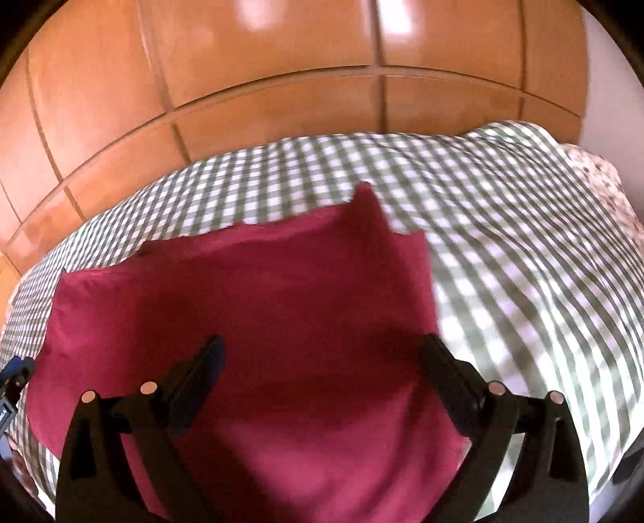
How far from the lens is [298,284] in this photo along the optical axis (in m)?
0.174

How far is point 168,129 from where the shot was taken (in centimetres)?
36.8

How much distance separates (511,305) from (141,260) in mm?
364

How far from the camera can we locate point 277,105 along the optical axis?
1.284 feet

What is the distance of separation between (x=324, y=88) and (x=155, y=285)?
0.429 m

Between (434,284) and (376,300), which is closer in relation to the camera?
(376,300)

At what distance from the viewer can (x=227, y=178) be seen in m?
0.355

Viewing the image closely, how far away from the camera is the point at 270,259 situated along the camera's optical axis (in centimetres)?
19.5

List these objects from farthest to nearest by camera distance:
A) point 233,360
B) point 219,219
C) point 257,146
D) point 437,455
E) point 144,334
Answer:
point 257,146 → point 219,219 → point 144,334 → point 233,360 → point 437,455

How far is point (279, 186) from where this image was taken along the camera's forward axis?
319 mm

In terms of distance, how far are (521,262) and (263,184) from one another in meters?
0.328

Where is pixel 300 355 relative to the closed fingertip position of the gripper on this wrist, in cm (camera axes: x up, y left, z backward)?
(-1.3, 1.2, -1.1)

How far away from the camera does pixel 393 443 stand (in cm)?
9.9

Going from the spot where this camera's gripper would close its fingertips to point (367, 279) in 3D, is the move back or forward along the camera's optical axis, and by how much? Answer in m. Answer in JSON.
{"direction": "forward", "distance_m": 0.036}

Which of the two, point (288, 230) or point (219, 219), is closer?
point (288, 230)

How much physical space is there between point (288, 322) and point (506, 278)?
0.618ft

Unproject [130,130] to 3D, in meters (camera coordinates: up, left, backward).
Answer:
(0.286, 0.385, -0.338)

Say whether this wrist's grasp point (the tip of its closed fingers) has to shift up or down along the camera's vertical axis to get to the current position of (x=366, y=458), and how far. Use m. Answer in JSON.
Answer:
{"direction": "down", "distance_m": 0.056}

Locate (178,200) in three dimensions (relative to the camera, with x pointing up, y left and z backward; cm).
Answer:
(11.0, 22.2, -34.0)

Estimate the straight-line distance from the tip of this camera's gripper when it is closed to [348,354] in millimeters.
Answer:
20

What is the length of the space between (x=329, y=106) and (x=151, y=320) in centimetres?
45.7

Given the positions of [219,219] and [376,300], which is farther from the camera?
[219,219]

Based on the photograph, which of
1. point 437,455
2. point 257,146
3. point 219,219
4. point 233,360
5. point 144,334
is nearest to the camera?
point 437,455

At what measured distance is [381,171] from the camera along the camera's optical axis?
30.8cm

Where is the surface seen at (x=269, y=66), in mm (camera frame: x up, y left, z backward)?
(357, 86, -322)

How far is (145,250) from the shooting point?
247 mm

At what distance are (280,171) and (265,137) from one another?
0.152 meters
